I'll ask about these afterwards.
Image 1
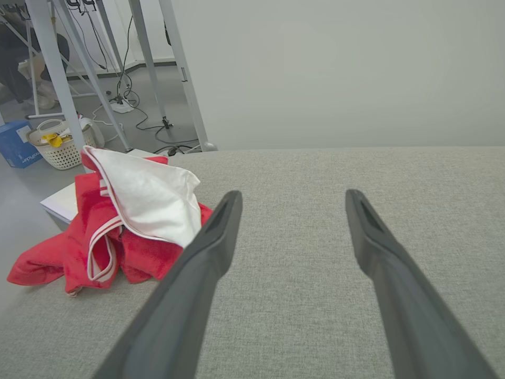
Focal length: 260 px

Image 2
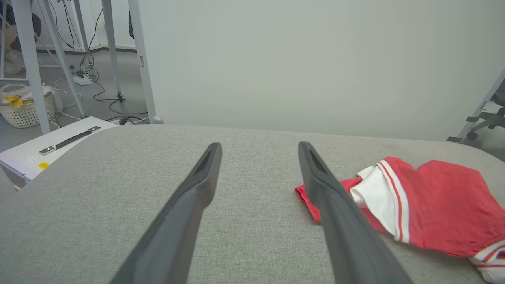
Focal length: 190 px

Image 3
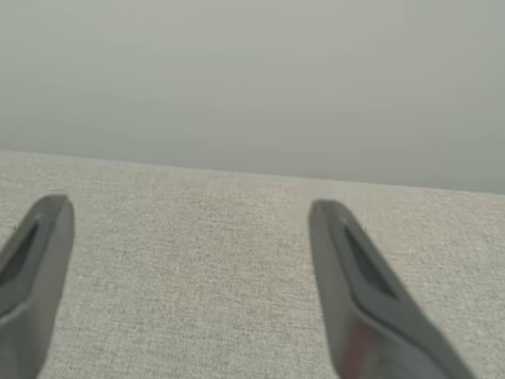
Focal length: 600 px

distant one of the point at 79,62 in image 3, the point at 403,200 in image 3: point at 79,62 in image 3
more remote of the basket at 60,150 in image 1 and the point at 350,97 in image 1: basket at 60,150 in image 1
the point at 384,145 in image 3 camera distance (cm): 60.6
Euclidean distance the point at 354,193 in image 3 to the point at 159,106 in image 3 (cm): 26.2
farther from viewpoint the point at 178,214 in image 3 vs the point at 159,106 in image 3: point at 159,106 in image 3
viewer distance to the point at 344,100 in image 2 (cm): 61.5
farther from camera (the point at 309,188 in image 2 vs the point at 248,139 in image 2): point at 248,139 in image 2
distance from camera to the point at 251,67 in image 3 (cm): 57.3
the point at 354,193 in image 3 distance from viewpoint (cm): 42.5
